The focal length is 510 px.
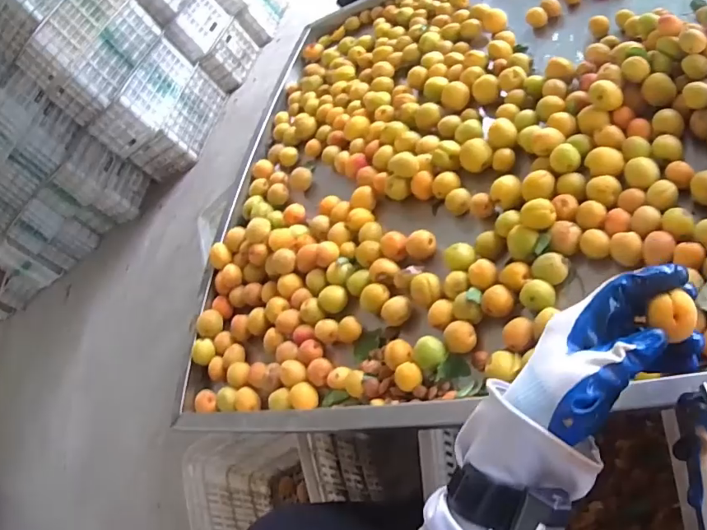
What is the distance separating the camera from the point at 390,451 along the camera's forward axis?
1.005m

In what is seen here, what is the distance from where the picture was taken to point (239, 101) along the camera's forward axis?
2.273m

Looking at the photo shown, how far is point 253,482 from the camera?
1079 mm

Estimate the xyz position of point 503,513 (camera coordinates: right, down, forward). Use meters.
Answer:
(0.096, 0.171, 0.305)

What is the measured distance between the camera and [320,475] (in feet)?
2.683

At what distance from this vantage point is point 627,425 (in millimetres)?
637

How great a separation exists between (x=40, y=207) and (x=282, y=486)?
2010 millimetres

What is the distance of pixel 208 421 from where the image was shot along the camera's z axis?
70.4 cm

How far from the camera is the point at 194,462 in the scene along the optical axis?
0.973 m

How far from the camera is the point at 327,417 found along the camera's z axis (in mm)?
587

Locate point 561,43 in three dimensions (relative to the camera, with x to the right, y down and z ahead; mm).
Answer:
(355, -422, 816)

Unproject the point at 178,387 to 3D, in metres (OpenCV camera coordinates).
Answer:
(-0.301, 0.189, 0.793)

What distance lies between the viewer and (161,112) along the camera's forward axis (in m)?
2.045
